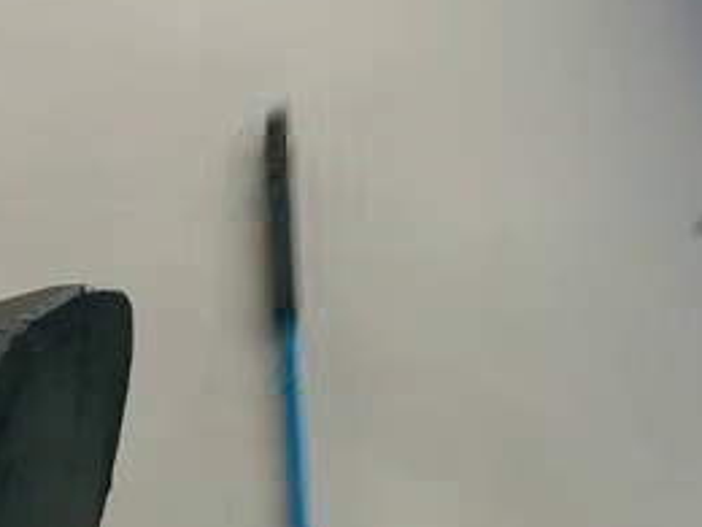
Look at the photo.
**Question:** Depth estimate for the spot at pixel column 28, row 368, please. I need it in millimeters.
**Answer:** 79 mm.

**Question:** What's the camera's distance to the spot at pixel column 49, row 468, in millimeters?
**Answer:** 82 mm from the camera.

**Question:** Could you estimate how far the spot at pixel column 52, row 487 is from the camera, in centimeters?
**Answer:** 8.2 cm or so.

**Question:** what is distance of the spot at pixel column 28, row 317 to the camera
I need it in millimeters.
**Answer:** 82 mm or so.

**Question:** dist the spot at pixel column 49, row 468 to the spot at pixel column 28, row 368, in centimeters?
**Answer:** The distance is about 0.8 cm.

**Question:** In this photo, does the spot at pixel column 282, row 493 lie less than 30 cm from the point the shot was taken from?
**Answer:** Yes.

